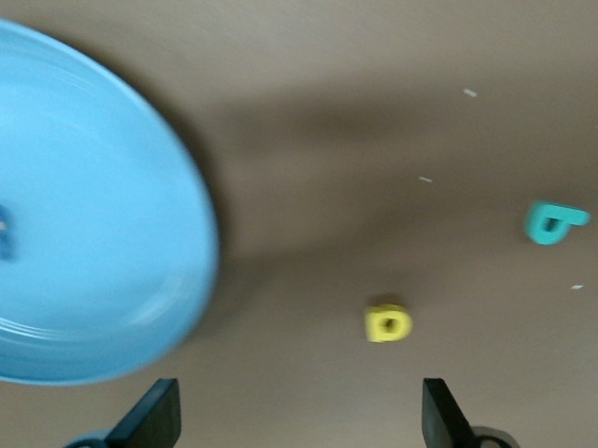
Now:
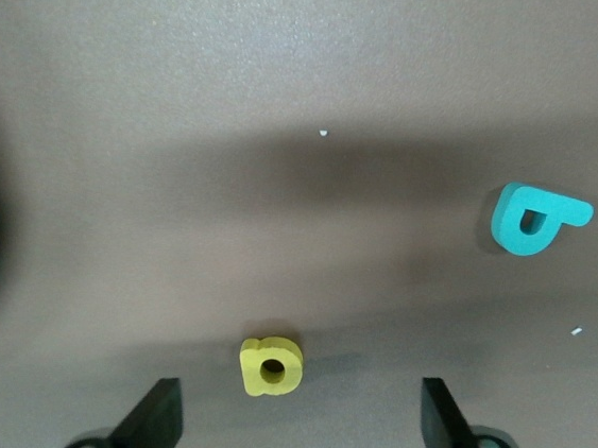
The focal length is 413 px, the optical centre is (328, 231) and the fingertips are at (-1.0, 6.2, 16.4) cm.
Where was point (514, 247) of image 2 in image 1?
[539, 240]
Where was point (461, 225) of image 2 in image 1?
[506, 225]
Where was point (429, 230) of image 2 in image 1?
[486, 231]
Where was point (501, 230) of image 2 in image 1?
[531, 230]
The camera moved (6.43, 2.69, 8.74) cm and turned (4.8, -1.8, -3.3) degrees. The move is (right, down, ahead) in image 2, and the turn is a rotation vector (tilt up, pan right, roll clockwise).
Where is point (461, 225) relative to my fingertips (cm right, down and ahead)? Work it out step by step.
Match in image 1: (506, 225)
Lens distortion: small
With the camera's turn undone = (506, 225) rotated by (-4.8, 1.8, 3.3) degrees = (521, 271)
Disparity in x = 521 - 461 = 60 px
Pixels from centre = 521 - 328 = 193 px
Depth = (focal length * move right - pixels from centre * move ahead) / disparity = (413 * 6.43 - 193 * 8.74) / 60 = (2655.59 - 1686.82) / 60 = 968.77 / 60 = 16.1 cm
Right of the camera = (x - centre x) * depth / focal length = (461 - 328) * 16.1 / 413 = 5.2 cm
Down from the camera = (y - centre y) * depth / focal length = (225 - 231) * 16.1 / 413 = -0.2 cm
Offset = (right, down, depth) - fingertips = (5.2, -0.2, 16.1) - (-1.0, 6.2, 16.4) = (6.2, -6.4, -0.3) cm
Is that point where the fingertips would close? no
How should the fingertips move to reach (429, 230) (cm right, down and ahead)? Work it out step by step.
Match in image 1: (486, 231)
Lens distortion: small
With the camera's turn undone = (486, 231) rotated by (-4.8, 1.8, 3.3) degrees = (501, 276)
Disparity in x = 501 - 429 = 72 px
Pixels from centre = 501 - 328 = 173 px
Depth = (focal length * move right - pixels from centre * move ahead) / disparity = (413 * 6.43 - 173 * 8.74) / 72 = (2655.59 - 1512.02) / 72 = 1143.57 / 72 = 15.9 cm
Right of the camera = (x - centre x) * depth / focal length = (429 - 328) * 15.9 / 413 = 3.9 cm
Down from the camera = (y - centre y) * depth / focal length = (230 - 231) * 15.9 / 413 = 0.0 cm
Offset = (right, down, depth) - fingertips = (3.9, 0.0, 15.9) - (-1.0, 6.2, 16.4) = (4.9, -6.2, -0.5) cm
Is that point where the fingertips would close? no
